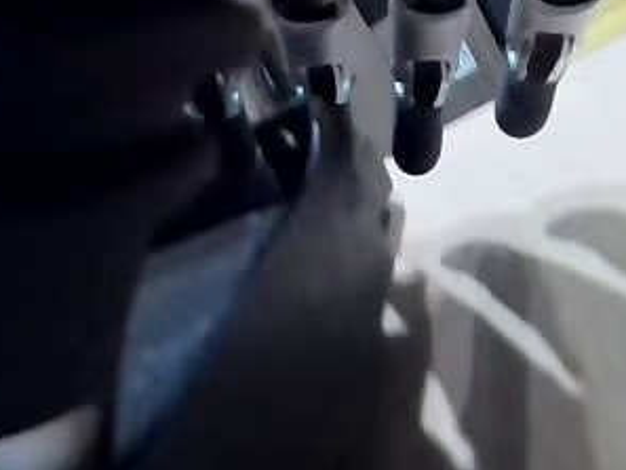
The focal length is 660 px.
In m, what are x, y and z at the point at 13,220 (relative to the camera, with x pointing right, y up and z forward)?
(-0.031, 0.001, 0.070)

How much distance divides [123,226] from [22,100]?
0.02 metres

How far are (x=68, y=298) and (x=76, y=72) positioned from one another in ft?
0.10

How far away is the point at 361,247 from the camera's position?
170 mm

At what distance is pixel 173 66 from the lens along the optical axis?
68 millimetres

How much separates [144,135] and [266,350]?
0.235ft

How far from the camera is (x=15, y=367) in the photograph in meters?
0.08

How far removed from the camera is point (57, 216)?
0.07 metres

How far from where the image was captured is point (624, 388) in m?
0.13

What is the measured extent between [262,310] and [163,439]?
0.04 m

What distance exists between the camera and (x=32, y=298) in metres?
0.08

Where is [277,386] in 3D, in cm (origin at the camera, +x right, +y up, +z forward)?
(-0.7, -3.2, 13.6)

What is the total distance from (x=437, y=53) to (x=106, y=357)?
90 millimetres

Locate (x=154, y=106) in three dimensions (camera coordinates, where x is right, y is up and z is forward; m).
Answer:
(-0.016, 0.013, 0.069)

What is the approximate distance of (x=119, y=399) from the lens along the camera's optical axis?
0.10 meters

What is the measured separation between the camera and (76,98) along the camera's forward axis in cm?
6.4

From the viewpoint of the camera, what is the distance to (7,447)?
0.09 m
